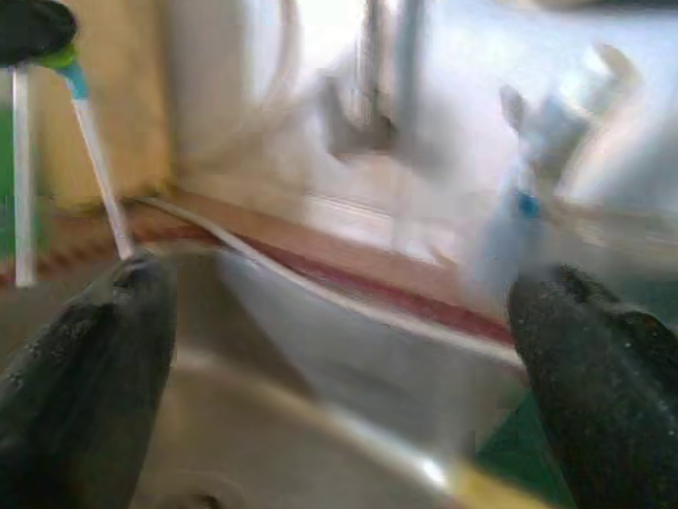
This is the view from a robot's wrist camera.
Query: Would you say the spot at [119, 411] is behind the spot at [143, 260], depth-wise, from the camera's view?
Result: no
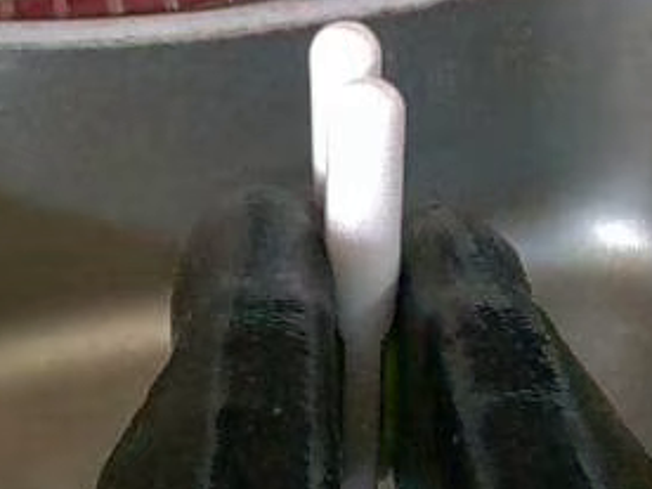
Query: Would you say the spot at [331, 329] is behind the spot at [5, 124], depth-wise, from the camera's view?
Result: no
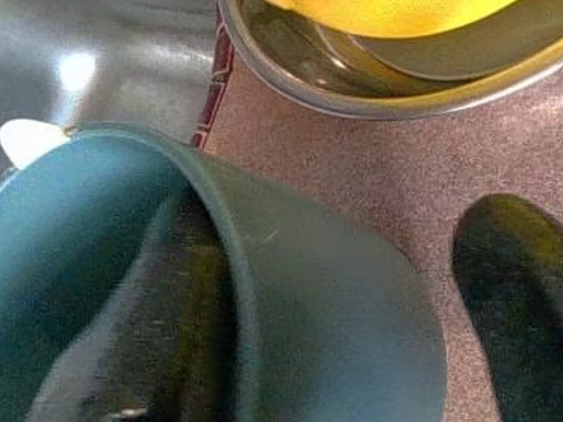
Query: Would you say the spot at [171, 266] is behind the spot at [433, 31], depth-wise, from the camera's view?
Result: no
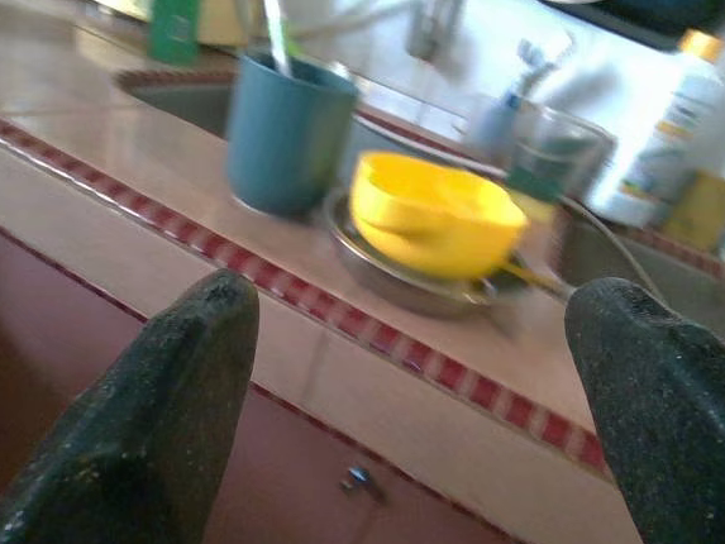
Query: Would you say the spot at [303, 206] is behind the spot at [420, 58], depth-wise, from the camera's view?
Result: no
